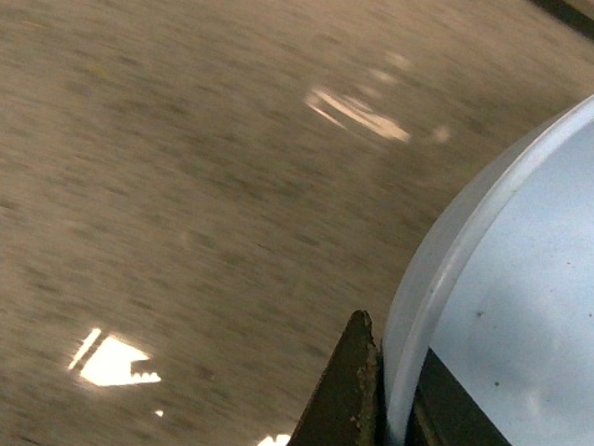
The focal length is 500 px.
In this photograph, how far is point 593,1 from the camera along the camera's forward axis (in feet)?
0.490

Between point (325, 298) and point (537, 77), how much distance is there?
0.109 meters

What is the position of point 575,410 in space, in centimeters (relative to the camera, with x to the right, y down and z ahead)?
(7.5, 5.0, 12.6)

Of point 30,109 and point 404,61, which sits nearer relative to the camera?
point 30,109

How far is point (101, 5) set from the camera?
14.5 centimetres

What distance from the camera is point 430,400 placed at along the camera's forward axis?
7.1cm

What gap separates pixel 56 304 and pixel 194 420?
4.7 centimetres

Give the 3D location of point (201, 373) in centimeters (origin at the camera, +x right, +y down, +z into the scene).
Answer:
(-2.6, 4.1, 13.7)

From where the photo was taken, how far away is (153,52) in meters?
0.146

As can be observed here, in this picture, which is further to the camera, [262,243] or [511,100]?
[511,100]

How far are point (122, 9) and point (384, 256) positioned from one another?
10.4 centimetres

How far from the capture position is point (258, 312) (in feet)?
0.466

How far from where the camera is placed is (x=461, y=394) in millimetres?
74

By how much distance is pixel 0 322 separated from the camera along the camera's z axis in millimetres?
128

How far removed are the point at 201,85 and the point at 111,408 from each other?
0.092m

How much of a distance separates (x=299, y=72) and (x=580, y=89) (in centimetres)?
10.4

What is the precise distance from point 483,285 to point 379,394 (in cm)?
5.8

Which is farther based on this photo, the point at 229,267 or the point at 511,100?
the point at 511,100

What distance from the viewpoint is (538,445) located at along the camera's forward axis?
12.4cm

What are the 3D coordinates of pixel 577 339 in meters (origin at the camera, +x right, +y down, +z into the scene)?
(0.075, 0.031, 0.126)

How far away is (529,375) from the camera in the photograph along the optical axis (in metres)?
0.125
